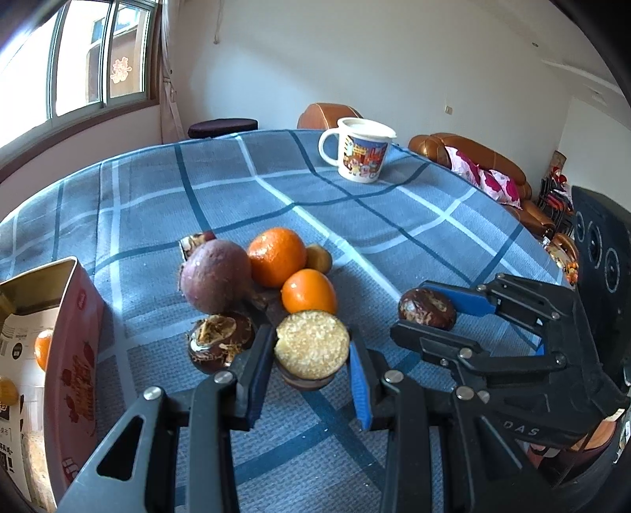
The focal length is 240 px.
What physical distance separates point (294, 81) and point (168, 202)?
2263 mm

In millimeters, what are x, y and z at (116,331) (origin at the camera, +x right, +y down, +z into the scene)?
(-139, 45, 130)

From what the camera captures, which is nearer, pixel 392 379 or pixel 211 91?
pixel 392 379

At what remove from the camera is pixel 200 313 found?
158 mm

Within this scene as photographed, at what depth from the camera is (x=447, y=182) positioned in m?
0.343

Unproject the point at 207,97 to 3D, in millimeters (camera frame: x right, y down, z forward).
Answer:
(-980, -1679, 1745)

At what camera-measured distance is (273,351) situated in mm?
100

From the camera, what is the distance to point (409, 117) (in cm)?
202.0

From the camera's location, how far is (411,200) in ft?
1.138

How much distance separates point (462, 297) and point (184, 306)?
196 mm

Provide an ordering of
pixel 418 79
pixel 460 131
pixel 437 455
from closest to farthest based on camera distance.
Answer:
pixel 437 455 < pixel 418 79 < pixel 460 131

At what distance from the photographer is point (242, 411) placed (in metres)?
0.066

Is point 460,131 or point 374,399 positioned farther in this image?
point 460,131

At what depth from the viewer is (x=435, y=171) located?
1.189 ft

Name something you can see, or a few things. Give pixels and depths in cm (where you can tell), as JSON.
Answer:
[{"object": "open pink tin", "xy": [73, 339]}, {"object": "blue plaid cloth", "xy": [158, 205], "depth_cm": 24.7}, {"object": "cartoon-printed mug", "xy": [361, 150], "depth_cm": 33.7}, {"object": "purple sweet potato", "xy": [215, 276], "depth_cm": 13.5}]

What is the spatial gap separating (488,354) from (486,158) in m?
3.065

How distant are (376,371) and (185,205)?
27.5cm

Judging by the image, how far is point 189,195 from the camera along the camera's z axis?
271mm
